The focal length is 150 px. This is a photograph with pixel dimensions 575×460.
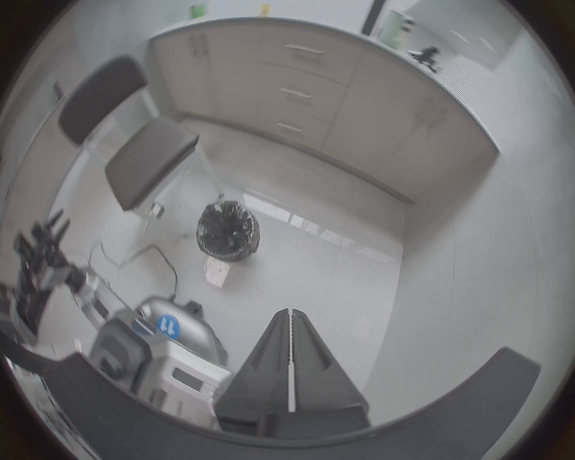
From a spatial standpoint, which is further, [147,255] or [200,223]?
[147,255]

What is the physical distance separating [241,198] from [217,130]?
2.291 feet

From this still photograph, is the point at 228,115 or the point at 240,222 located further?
the point at 228,115

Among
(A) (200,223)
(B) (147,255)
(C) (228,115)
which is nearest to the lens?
(A) (200,223)

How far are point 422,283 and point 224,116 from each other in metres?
1.617

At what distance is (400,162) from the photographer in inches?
28.69

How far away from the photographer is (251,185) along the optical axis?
0.942 m

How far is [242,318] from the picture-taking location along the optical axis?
2.342 ft

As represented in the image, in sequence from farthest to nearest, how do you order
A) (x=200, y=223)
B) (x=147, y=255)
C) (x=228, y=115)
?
(x=228, y=115) > (x=147, y=255) > (x=200, y=223)

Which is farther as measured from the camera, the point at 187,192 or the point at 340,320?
the point at 187,192

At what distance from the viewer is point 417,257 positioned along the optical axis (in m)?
0.758

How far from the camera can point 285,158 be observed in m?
1.032

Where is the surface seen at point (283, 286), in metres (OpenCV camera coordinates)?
(-0.021, 0.296, 0.788)

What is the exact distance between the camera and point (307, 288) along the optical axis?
0.797 m

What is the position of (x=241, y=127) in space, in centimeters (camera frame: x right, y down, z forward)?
(-34.5, -76.4, 100.0)

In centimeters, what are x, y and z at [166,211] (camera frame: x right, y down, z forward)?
(-77.5, -11.9, 83.0)

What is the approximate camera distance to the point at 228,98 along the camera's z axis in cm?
74.4

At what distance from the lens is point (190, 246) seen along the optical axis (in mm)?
791

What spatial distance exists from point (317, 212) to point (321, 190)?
0.160 metres

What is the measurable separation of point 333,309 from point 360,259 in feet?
1.093

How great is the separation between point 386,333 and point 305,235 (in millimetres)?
791

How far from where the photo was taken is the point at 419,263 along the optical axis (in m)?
0.719

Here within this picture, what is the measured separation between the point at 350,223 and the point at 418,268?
19.56 inches
